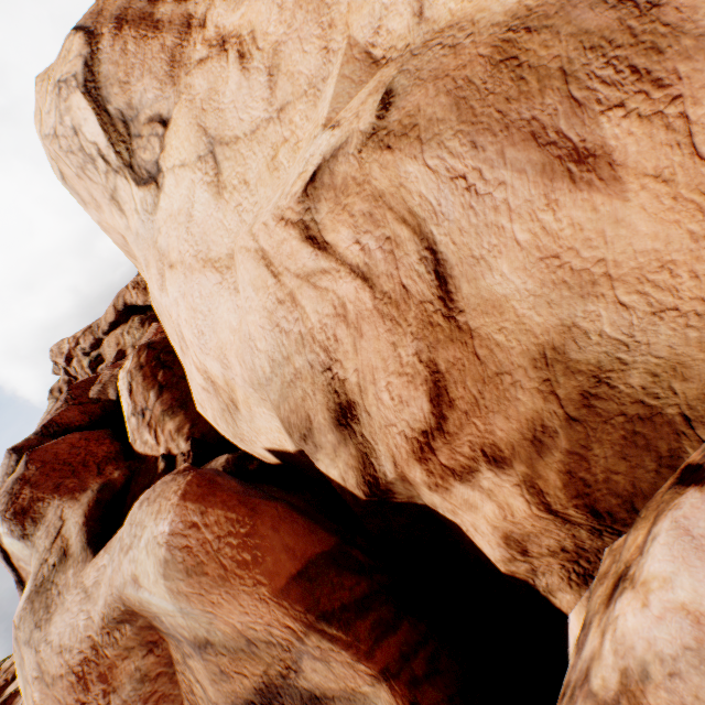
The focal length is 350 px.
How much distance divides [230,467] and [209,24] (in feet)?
23.9

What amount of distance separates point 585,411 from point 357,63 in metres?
4.25

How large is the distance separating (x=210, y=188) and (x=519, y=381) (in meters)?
5.08

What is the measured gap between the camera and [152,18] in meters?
6.47

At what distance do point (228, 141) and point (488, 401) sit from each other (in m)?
5.01

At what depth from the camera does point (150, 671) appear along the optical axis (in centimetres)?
469

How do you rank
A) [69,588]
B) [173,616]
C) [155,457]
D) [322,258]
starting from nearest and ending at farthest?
[322,258], [173,616], [69,588], [155,457]

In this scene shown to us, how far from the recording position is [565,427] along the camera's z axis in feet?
9.11

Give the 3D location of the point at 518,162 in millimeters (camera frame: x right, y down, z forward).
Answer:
(1210, -1387, 2572)

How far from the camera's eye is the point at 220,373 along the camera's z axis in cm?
533

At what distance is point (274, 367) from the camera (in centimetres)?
430

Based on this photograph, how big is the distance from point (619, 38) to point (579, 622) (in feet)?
15.6

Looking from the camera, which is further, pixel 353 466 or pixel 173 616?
pixel 173 616

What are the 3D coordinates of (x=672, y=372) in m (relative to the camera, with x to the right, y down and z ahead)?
(2.32, 0.15, 2.55)

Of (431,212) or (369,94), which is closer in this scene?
(431,212)

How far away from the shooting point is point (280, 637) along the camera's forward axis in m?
3.54

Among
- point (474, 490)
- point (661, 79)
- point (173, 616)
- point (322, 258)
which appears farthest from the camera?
point (173, 616)

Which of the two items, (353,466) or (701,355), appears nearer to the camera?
(701,355)

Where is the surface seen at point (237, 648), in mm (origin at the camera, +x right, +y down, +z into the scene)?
(-1244, 3197, 3811)

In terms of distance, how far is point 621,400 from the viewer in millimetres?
2725

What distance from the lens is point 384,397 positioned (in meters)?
3.40

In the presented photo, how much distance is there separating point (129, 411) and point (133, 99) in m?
6.71

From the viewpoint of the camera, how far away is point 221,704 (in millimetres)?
4094
